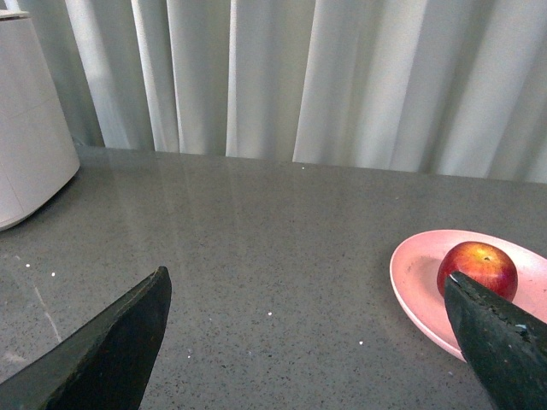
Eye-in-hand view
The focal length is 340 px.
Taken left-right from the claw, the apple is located 0.215 m right.
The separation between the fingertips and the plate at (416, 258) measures 0.417 m.
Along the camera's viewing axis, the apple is 0.370 m out.
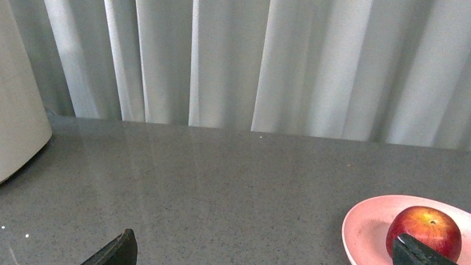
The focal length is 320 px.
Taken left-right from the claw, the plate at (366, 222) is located 0.189 m right.
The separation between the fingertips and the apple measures 0.347 m.
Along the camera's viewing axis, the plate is 0.467 m out.
